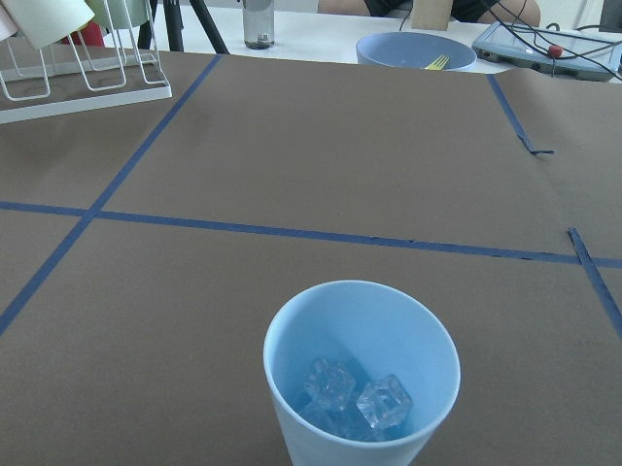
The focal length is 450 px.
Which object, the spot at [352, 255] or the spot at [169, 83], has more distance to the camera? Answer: The spot at [169, 83].
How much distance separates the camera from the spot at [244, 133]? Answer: 49.6cm.
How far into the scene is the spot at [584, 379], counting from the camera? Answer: 27.1cm.
